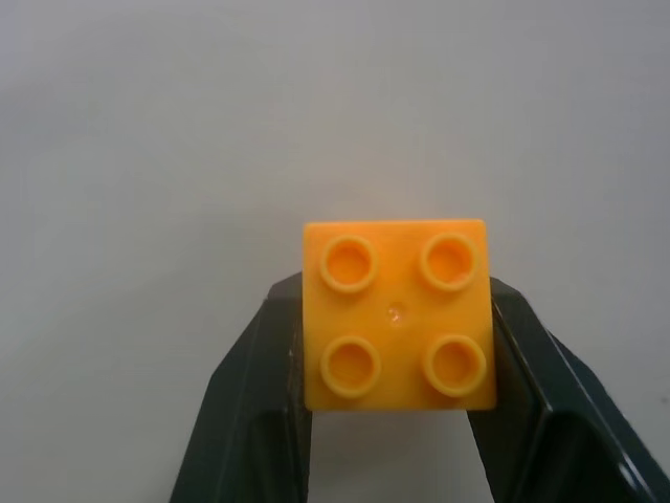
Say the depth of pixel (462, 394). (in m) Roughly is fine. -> approximately 0.07 metres
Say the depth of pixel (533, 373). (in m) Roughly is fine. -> approximately 0.06 metres
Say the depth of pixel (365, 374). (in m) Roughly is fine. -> approximately 0.07 metres
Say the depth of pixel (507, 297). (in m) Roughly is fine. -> approximately 0.08 metres
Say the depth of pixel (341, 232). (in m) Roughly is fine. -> approximately 0.08 metres
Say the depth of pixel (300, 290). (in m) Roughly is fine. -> approximately 0.08 metres
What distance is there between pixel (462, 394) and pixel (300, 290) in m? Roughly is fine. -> approximately 0.03 metres
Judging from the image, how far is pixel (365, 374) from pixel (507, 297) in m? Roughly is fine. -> approximately 0.03 metres
